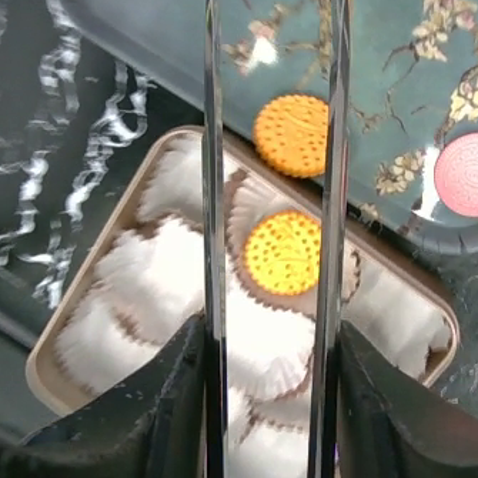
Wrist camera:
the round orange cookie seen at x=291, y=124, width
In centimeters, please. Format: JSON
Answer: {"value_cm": 3.8}
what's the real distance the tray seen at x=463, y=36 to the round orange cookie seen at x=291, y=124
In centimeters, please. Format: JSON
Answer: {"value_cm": 10.0}
